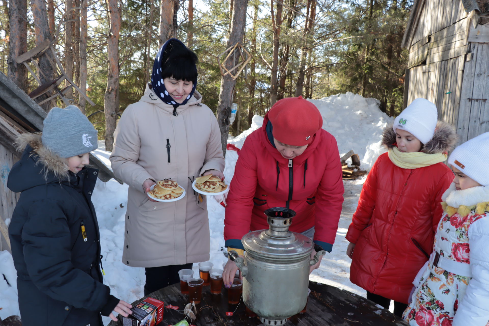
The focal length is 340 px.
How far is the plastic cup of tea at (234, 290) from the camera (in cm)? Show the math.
Opposite edges: (235, 276), (235, 304)
True span ≈ 15.9 cm
Span in pixels = 304 - 276 = 28 px
Distance from the camera = focal length × true span / span in pixels = 340 × 15.9 / 28 = 193.1 cm
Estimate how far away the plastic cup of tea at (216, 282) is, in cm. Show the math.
Opposite edges: (215, 268), (215, 294)
True span ≈ 15.2 cm
Span in pixels = 294 - 268 = 26 px
Distance from the camera = focal length × true span / span in pixels = 340 × 15.2 / 26 = 198.8 cm
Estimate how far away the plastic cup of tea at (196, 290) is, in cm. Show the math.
Opposite edges: (195, 277), (195, 303)
True span ≈ 14.7 cm
Span in pixels = 303 - 277 = 26 px
Distance from the camera = focal length × true span / span in pixels = 340 × 14.7 / 26 = 192.2 cm
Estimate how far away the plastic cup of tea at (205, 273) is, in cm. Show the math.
Opposite edges: (205, 261), (207, 285)
True span ≈ 15.0 cm
Span in pixels = √((207 - 205)² + (285 - 261)²) = 24 px
Distance from the camera = focal length × true span / span in pixels = 340 × 15.0 / 24 = 212.5 cm
